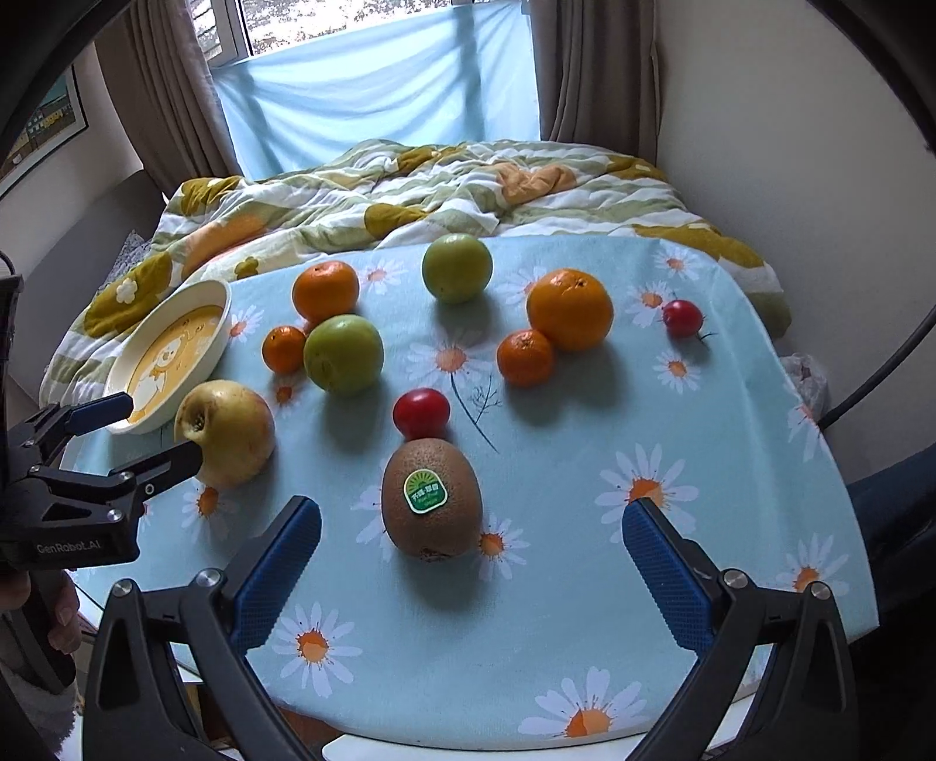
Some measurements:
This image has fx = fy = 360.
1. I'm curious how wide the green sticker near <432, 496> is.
19 mm
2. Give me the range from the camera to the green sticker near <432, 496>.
158 mm
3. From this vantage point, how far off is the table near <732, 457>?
182 mm
